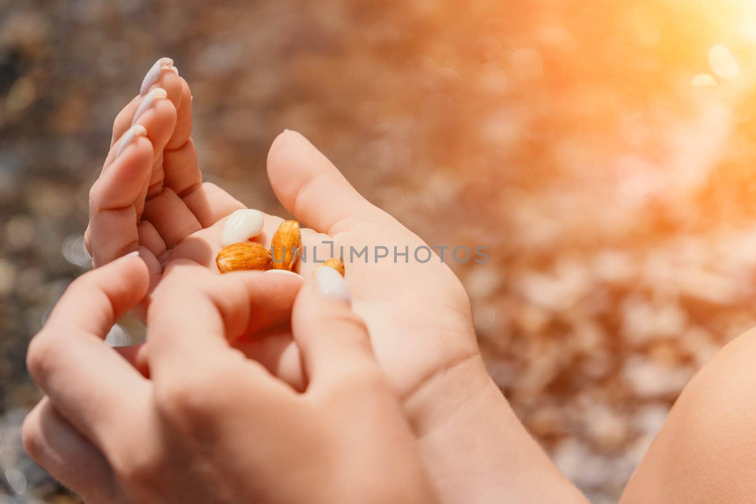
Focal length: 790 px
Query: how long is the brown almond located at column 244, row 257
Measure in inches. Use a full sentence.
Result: Based on the photo, the length of the brown almond located at column 244, row 257 is estimated at 0.8 in.
